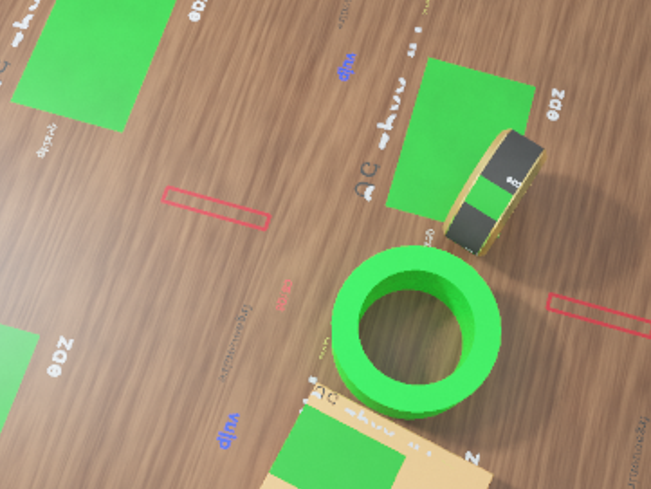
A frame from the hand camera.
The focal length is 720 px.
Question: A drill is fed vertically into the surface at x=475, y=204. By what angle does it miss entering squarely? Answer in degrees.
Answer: 43

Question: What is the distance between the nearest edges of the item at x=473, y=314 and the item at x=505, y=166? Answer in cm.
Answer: 1.3

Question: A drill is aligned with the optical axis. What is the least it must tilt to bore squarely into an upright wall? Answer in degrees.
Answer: 71

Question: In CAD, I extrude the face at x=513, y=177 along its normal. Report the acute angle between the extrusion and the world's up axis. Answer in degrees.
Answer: 6

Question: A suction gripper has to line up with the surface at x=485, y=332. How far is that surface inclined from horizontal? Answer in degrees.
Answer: 0

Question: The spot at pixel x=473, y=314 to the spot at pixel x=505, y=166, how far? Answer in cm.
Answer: 9.6

